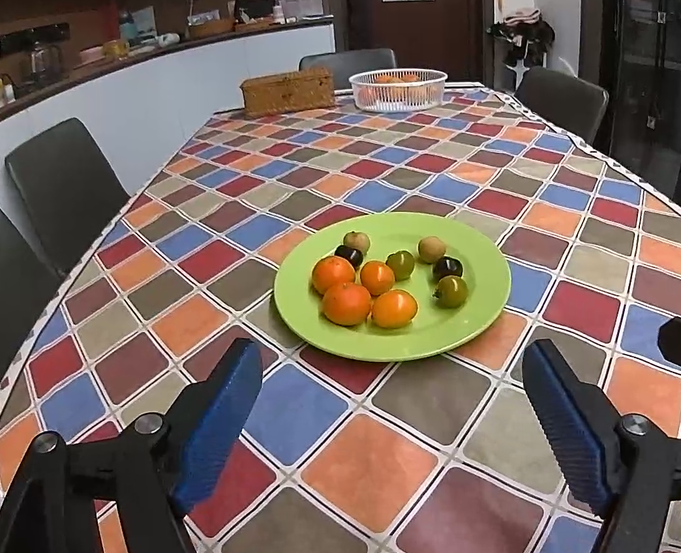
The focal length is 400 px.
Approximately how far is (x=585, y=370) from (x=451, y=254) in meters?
0.184

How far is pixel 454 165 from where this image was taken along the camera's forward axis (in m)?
0.617

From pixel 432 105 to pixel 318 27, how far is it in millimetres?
1241

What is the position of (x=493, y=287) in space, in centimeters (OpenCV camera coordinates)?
(13.7, 1.1, 34.3)

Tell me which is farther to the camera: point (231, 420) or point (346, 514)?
point (346, 514)

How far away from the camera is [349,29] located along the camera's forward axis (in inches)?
83.99

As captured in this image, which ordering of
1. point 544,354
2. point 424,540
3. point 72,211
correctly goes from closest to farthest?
point 544,354 → point 424,540 → point 72,211

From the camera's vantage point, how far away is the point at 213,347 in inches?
13.77

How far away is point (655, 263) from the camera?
0.353 metres

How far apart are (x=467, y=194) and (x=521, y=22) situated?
1.971 meters

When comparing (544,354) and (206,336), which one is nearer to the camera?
(544,354)

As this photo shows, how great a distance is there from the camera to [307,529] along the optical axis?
212mm

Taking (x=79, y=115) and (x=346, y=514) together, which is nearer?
(x=346, y=514)

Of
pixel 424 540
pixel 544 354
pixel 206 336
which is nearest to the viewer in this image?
pixel 544 354

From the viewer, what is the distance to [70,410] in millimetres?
296

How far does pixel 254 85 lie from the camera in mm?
984

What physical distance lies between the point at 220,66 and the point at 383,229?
6.178 feet

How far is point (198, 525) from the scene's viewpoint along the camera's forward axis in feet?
0.710

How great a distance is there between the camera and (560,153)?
630mm

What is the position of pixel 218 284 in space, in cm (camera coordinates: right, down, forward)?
(-13.5, 1.1, 42.7)

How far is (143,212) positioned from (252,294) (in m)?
0.344

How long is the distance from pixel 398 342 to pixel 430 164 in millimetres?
408

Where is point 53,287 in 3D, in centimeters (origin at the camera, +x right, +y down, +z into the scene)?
(-68.8, 4.6, 78.0)
